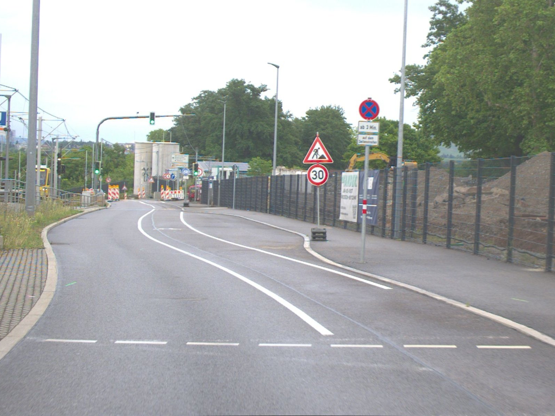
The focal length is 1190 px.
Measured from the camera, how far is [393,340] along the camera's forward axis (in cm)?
1189

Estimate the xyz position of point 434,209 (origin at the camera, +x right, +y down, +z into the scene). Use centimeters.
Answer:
(408, 3, 3078)

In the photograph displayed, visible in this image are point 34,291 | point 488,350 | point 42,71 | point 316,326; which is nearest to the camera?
point 488,350

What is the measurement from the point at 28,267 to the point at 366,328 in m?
9.65

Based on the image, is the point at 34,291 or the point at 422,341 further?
the point at 34,291

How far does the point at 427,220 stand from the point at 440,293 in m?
15.9

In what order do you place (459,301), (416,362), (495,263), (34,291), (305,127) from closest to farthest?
1. (416,362)
2. (459,301)
3. (34,291)
4. (495,263)
5. (305,127)

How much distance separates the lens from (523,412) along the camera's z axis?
8164 mm

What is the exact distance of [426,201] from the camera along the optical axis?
105 feet

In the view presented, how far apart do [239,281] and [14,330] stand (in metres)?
7.01

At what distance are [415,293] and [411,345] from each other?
5503 mm

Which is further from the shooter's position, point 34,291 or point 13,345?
point 34,291

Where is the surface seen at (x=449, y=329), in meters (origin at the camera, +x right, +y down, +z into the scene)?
(1.83, 1.28, 12.59)

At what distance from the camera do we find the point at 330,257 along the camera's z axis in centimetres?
2487

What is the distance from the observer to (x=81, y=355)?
10769 millimetres

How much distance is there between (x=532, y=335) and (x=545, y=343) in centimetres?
45

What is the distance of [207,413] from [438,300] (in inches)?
324

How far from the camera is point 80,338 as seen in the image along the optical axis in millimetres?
11783

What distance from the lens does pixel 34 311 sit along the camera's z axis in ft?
46.0

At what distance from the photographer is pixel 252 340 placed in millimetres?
11773

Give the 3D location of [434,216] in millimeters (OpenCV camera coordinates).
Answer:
(4076, 229, 30820)

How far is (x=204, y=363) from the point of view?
33.6 ft

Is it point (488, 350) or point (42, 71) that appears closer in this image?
point (488, 350)
